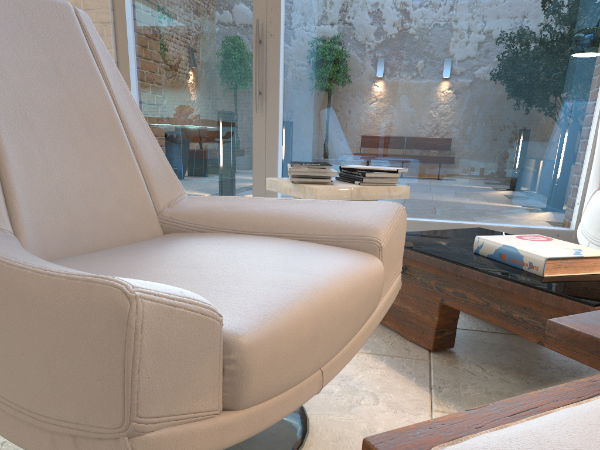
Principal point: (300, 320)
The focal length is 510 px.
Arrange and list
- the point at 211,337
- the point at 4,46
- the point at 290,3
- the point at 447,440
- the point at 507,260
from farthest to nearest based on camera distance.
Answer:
the point at 290,3, the point at 507,260, the point at 4,46, the point at 211,337, the point at 447,440

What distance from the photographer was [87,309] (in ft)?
1.91

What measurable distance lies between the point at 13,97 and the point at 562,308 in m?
1.37

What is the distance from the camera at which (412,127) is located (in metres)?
3.10

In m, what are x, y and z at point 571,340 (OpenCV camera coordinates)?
(0.48, 0.04, 0.90)

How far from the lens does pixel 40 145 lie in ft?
3.82

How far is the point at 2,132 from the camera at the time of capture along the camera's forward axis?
1085mm

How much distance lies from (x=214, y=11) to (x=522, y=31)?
1.81 meters

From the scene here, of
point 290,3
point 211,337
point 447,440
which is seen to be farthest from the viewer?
point 290,3

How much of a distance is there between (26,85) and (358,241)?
2.76ft

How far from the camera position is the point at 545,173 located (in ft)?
9.89

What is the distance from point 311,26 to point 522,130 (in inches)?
54.7

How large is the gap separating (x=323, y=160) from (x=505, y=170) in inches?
43.7

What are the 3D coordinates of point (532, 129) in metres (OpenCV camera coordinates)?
(1.35, -1.10, 2.96)

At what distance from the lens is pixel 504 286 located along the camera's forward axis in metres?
1.41

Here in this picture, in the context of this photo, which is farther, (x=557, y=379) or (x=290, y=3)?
(x=290, y=3)

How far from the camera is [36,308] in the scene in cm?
62

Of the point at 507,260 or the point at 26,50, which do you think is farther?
the point at 507,260

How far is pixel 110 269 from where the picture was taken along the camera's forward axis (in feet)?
3.36

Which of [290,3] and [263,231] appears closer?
[263,231]

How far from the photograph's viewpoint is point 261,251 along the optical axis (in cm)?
117

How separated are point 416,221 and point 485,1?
1.24 metres

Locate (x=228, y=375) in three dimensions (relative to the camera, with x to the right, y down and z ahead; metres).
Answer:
(-0.11, 0.08, 0.76)
